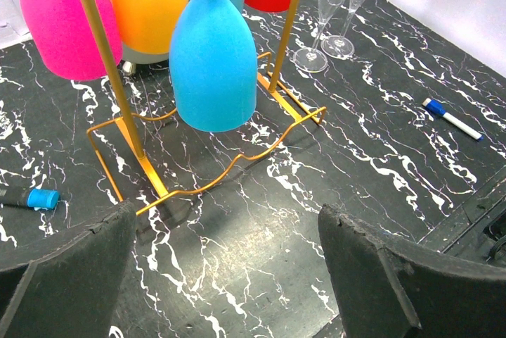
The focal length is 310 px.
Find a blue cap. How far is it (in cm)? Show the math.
Pixel: (43, 198)
Opposite edges: (28, 197), (57, 200)
Apparent size = √((57 - 28)² + (200 - 197)²) = 29 px
Physical size ≈ 3.8 cm
Distance from the camera = focal length × physical size / apparent size = 310 × 3.8 / 29 = 40.6 cm
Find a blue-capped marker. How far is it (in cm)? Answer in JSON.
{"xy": [434, 107], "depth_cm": 53.9}
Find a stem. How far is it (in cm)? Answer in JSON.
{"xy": [320, 24], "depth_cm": 52.8}
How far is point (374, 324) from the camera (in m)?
0.091
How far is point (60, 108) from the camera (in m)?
0.509
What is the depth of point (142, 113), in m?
0.513
